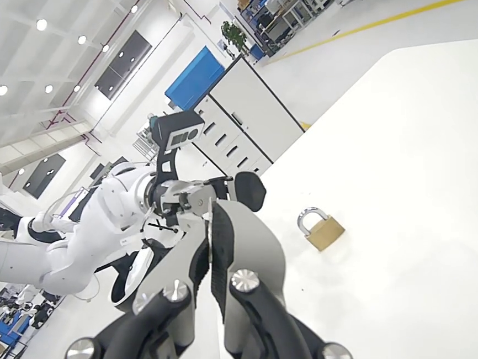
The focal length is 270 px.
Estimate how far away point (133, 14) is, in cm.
572.0
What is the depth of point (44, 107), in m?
5.909
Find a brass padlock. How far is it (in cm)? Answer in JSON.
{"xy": [327, 231], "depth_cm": 34.7}
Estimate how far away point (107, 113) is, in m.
5.954
